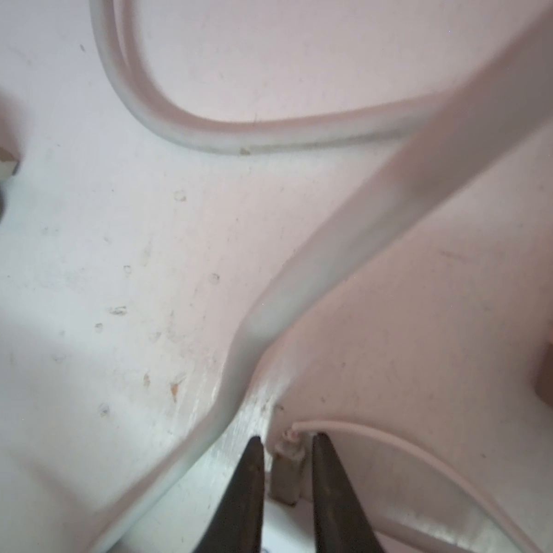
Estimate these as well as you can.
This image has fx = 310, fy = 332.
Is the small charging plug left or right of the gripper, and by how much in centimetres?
0.2 cm to the left.

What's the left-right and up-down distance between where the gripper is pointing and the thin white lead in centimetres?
3.0 cm to the right, 0.8 cm up.

